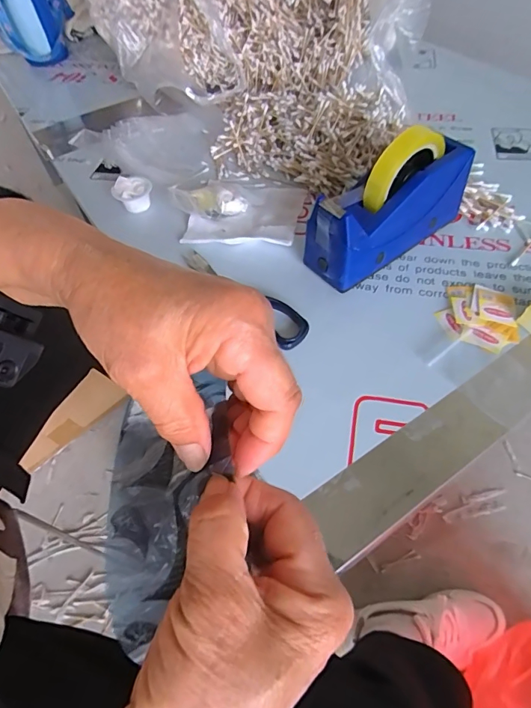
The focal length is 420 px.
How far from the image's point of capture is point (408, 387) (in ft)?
1.34

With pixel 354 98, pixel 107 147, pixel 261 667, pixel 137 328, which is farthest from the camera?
pixel 107 147

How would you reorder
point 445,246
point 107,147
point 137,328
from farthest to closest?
point 107,147 > point 445,246 > point 137,328

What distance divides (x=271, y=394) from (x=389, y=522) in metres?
0.23

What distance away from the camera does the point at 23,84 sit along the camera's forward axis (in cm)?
94.4

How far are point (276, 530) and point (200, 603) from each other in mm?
42

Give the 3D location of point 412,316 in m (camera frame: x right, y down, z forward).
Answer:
(0.161, -0.041, 0.457)

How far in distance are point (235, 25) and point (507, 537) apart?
3.335 ft

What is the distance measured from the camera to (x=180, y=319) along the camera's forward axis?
0.551ft

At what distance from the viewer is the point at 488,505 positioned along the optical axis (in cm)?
77.8

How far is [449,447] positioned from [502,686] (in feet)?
0.88

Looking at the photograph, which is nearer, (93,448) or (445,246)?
(445,246)

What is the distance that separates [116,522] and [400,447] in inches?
10.19

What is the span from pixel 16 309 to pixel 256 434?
156 mm

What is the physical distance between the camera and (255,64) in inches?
27.85

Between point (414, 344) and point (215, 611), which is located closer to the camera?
point (215, 611)

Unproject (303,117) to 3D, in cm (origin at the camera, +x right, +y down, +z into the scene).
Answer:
(5.6, -34.6, 60.5)

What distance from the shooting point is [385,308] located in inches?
18.63

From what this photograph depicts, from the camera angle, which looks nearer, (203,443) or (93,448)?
(203,443)

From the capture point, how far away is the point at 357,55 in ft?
2.22

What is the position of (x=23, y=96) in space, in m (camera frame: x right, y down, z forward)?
(-0.558, -0.594, 0.964)

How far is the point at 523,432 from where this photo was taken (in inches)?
32.54

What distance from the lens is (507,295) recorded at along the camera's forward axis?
460mm
